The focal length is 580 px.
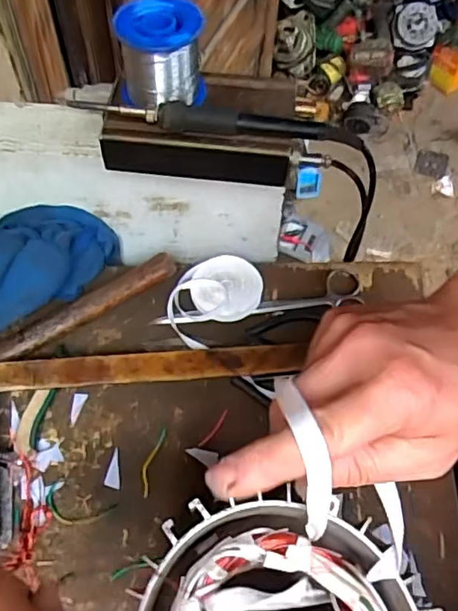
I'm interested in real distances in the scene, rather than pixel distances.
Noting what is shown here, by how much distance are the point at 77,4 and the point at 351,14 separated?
3.013 feet

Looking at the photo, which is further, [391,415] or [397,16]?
[397,16]

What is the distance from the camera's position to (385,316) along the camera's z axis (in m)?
0.275

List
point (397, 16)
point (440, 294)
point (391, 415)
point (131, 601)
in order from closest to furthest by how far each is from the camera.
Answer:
point (391, 415) → point (440, 294) → point (131, 601) → point (397, 16)

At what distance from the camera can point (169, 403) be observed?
488mm

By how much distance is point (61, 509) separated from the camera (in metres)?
0.445

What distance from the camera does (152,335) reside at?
0.514 meters

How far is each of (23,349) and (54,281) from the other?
0.209 ft

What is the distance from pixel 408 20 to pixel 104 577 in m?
1.399

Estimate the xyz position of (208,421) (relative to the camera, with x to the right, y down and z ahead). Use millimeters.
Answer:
(-18, 96, 483)

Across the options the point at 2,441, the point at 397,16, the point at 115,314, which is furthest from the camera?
the point at 397,16

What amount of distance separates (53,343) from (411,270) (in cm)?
33.3

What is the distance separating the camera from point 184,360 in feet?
1.570

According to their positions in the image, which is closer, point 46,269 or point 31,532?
point 31,532

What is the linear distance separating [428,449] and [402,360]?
4.4cm

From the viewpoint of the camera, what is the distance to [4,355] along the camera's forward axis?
47.9 centimetres

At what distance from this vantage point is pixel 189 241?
565mm

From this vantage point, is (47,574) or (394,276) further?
(394,276)

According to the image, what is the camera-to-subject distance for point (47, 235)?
0.503 m

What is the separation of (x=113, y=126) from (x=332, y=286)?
0.244 meters

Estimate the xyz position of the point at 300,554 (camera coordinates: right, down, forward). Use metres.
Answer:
(0.036, 0.125, 0.295)

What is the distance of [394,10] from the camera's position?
1.374m

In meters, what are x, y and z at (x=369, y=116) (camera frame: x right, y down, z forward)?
(0.355, -0.478, 1.469)
